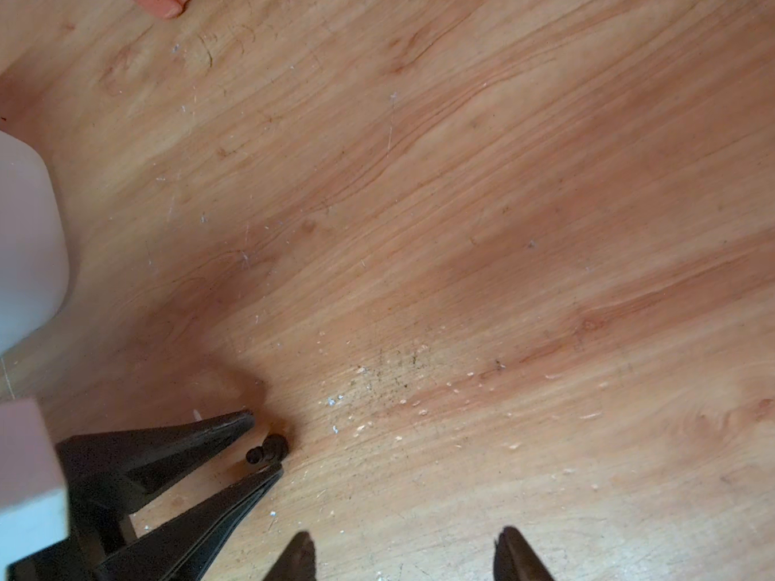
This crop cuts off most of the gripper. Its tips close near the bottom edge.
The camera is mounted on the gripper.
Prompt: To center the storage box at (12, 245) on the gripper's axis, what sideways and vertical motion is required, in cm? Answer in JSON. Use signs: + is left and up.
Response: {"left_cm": 25.7, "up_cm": 2.3}

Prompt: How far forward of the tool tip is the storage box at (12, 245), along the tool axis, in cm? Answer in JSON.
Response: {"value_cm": 18.1}

